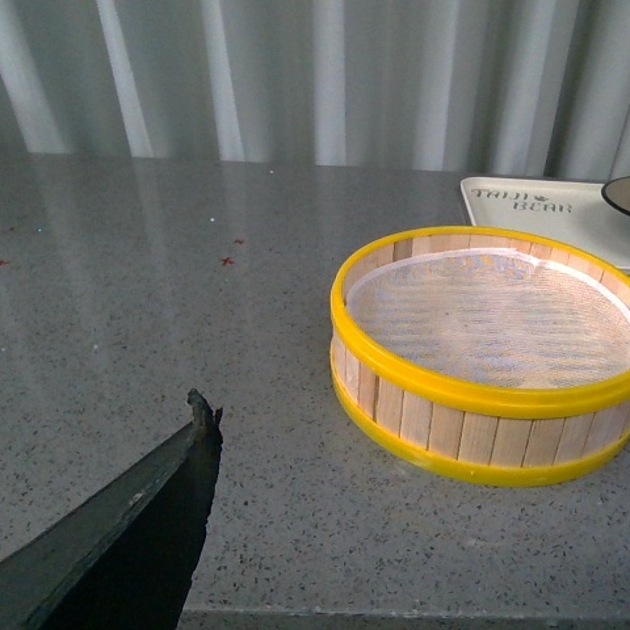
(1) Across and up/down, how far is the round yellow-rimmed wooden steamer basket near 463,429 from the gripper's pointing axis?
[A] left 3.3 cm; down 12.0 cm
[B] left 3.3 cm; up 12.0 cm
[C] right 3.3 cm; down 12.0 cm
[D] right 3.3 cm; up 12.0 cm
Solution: C
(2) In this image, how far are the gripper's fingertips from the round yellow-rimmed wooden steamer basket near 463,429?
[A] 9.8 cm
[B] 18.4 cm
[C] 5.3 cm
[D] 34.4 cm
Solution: B
